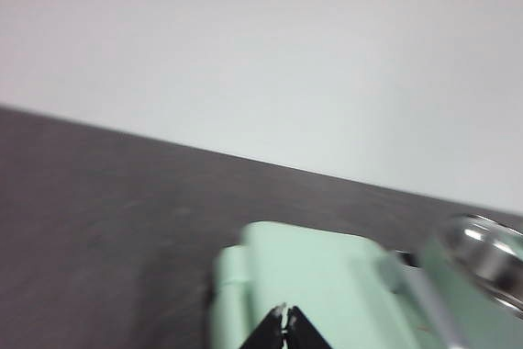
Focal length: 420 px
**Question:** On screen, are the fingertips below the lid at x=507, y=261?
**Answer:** Yes.

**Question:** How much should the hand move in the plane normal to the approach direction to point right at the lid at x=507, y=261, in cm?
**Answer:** You'd move 23.5 cm right and 12.5 cm down.

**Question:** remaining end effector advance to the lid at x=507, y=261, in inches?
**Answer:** Estimated 11.7 in.

